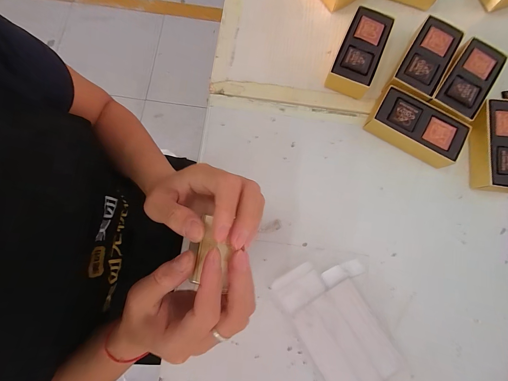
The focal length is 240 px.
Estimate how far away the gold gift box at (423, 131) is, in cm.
32.0
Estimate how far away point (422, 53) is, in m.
0.317
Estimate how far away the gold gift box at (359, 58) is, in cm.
33.3
